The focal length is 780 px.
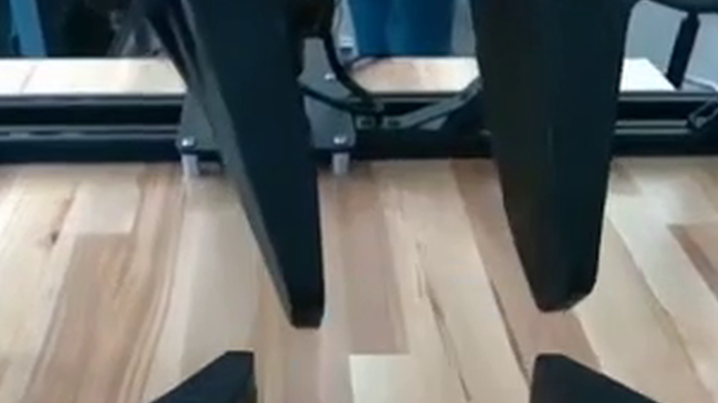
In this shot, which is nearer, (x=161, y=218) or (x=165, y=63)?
(x=161, y=218)

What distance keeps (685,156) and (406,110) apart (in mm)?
216

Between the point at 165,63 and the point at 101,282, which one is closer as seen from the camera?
the point at 101,282

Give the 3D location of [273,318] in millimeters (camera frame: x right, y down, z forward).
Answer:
(-48, 65, 428)

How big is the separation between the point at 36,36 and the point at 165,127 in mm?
1198

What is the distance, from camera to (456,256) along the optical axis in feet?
1.585

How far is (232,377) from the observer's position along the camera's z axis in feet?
0.304

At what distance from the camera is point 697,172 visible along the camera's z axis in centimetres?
57.9

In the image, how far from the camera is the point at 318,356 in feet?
1.327

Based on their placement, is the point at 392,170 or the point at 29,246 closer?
the point at 29,246

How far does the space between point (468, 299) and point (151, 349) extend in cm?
18.0

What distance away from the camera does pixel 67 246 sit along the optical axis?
476 millimetres

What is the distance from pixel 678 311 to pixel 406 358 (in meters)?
0.166

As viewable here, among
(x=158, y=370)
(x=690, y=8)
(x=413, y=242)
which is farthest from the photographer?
(x=690, y=8)

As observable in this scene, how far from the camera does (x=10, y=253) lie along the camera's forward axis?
1.531 ft

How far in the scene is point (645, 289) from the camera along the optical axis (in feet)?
1.516

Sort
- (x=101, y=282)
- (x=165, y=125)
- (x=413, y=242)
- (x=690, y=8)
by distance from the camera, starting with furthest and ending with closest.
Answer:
(x=690, y=8) → (x=165, y=125) → (x=413, y=242) → (x=101, y=282)

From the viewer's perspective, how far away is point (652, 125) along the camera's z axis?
0.598 m

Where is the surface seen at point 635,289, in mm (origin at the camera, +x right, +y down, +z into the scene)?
(165, 53, 462)

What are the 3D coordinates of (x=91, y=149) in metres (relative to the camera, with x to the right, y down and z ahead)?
(-0.193, -0.037, 0.556)

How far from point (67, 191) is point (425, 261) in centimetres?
25.1

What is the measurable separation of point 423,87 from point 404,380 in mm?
336

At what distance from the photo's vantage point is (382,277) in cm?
46.2
